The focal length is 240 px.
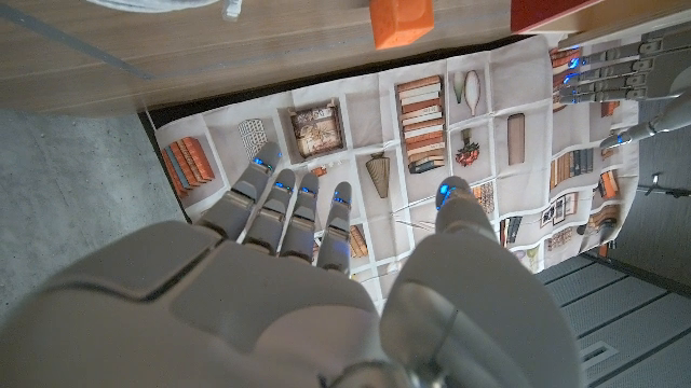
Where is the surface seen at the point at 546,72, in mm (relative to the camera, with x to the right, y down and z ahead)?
(649, -371, 754)

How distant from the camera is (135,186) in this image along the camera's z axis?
0.67 meters

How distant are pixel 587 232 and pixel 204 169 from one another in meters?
1.44

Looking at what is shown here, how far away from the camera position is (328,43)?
1.419 ft

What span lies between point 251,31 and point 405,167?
55.4 cm

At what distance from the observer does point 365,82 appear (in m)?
0.66

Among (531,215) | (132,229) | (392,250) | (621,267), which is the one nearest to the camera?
(132,229)

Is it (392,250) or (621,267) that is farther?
(621,267)

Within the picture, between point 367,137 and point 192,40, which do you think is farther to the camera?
point 367,137

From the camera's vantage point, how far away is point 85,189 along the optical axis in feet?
1.64

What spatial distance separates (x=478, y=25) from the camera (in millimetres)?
546

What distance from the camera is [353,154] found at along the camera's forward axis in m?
0.71

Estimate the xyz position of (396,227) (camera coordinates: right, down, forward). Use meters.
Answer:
(0.185, 0.086, 0.790)

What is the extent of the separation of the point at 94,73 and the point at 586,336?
2.25m

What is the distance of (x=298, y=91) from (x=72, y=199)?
51.5 centimetres

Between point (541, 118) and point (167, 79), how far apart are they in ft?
3.40

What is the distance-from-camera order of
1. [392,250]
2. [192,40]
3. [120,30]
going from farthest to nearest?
[392,250], [192,40], [120,30]

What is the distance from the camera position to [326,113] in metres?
0.67

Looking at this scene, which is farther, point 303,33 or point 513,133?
point 513,133

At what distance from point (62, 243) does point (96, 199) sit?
0.13m

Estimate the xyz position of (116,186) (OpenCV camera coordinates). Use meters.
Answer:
(-0.556, -0.029, 0.592)

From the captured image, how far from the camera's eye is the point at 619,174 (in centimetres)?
96.0

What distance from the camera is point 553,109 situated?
822 millimetres
